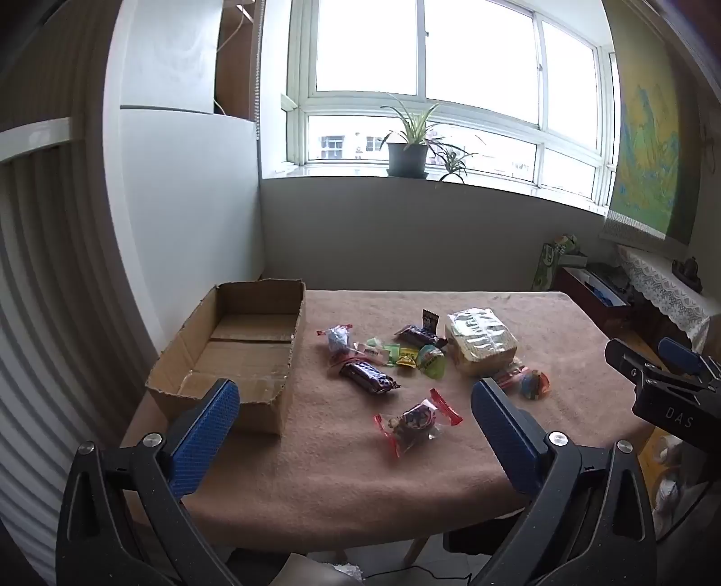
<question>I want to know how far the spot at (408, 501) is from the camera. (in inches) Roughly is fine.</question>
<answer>Somewhere near 8 in.</answer>
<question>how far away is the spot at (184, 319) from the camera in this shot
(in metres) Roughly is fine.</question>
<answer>The camera is 0.44 m from the spot at (184, 319).</answer>
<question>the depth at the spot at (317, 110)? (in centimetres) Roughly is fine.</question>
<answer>About 129 cm from the camera.</answer>
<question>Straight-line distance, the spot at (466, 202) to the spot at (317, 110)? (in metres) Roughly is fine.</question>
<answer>Around 1.03 m.</answer>
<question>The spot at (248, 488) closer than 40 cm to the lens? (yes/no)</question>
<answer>Yes.</answer>
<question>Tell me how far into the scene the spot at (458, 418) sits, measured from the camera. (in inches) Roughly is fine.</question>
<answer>Maybe 11 in.</answer>
